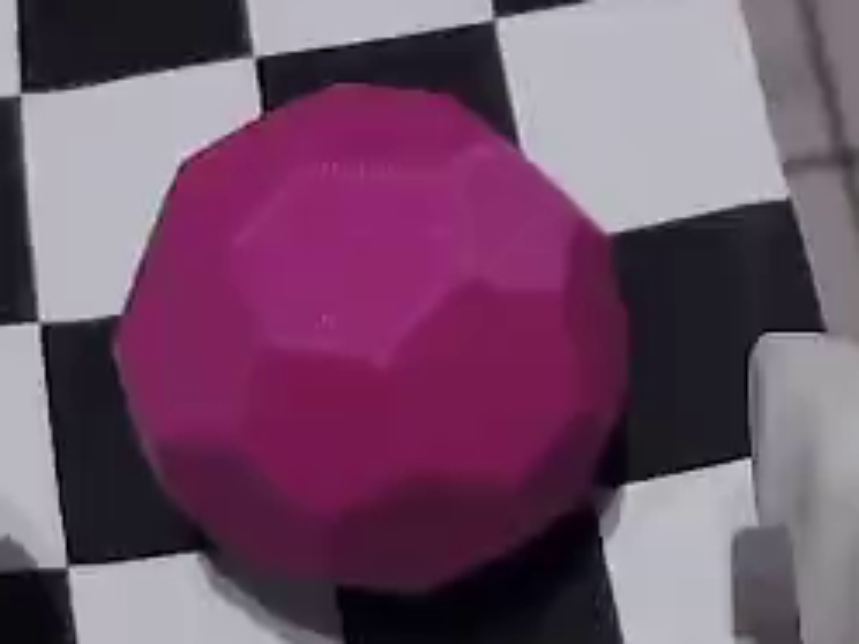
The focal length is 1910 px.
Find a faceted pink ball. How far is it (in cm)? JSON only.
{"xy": [372, 358], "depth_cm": 11.1}
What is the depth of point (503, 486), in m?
0.115
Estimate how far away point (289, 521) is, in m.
0.114
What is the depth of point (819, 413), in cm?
10.5
